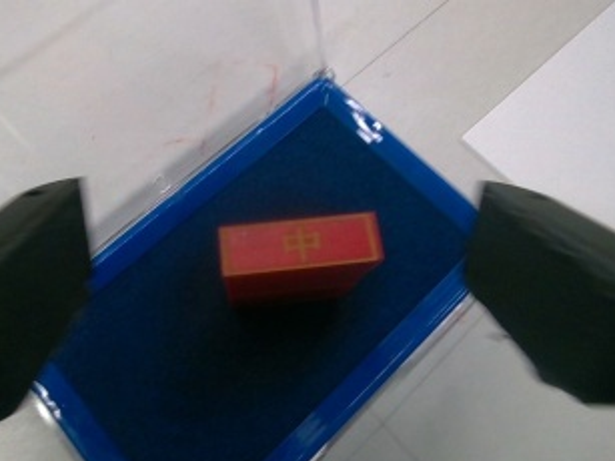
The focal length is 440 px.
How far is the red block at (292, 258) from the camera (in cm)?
9.1
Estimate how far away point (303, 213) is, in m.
0.14
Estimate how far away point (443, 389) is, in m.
0.13
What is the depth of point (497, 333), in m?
0.14
